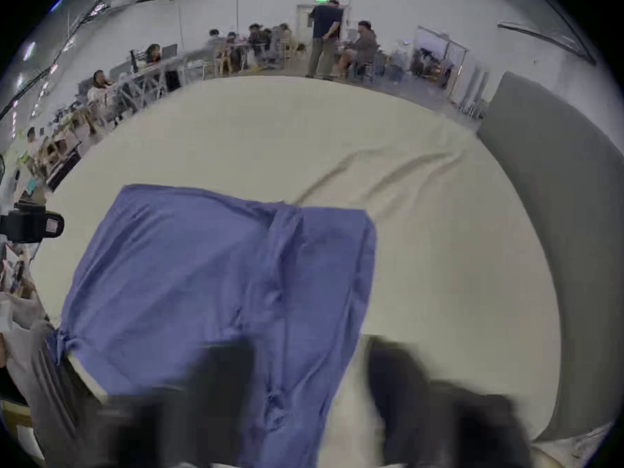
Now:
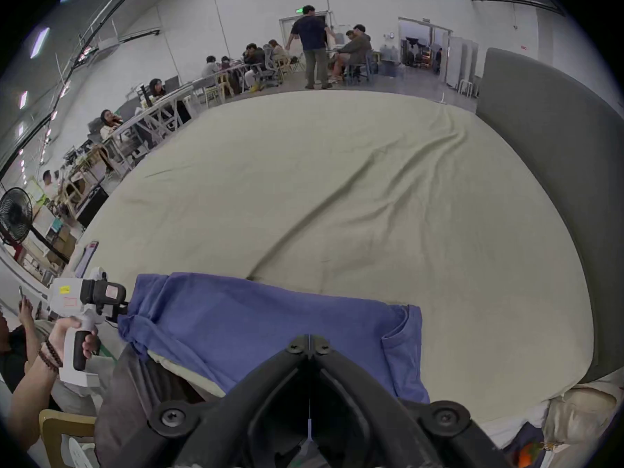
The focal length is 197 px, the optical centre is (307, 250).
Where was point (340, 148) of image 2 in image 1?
[311, 146]
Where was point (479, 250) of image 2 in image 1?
[454, 304]
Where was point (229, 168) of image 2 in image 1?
[182, 154]
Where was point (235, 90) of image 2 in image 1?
[235, 67]
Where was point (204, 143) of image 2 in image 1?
[172, 120]
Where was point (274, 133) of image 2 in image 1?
[244, 118]
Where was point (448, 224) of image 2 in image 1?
[421, 266]
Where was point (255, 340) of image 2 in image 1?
[160, 378]
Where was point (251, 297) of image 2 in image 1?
[160, 328]
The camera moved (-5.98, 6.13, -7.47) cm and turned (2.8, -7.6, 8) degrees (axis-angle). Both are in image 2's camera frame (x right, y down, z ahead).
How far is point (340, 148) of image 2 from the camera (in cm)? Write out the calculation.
In image 1: (311, 146)
Lens distortion: too large to triangulate
Estimated depth ≈ 50.5 cm
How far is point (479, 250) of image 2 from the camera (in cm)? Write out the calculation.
In image 1: (454, 304)
Lens distortion: too large to triangulate
Estimated depth ≈ 28.3 cm
